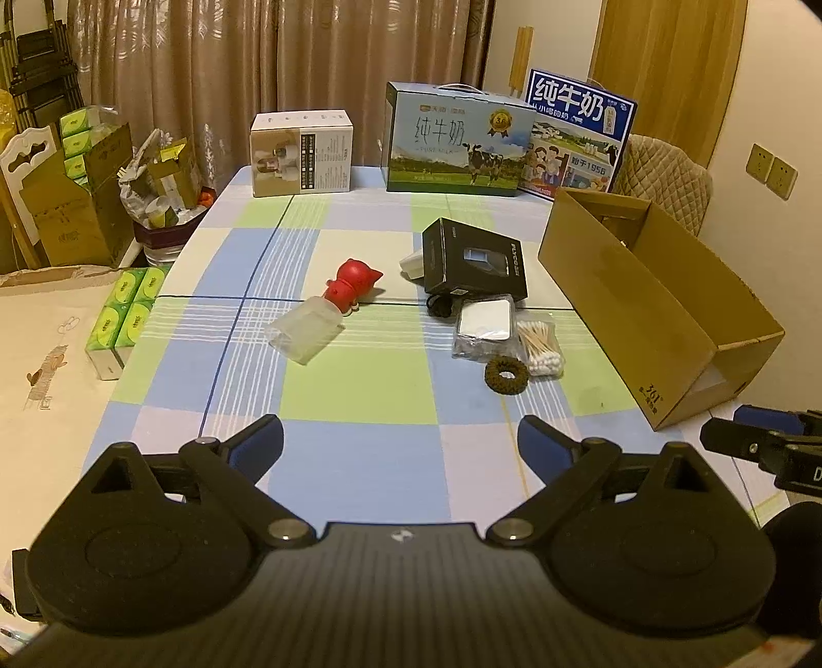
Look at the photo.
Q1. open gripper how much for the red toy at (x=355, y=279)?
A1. 1.6 in

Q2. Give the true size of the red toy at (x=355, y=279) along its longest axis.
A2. 2.4 in

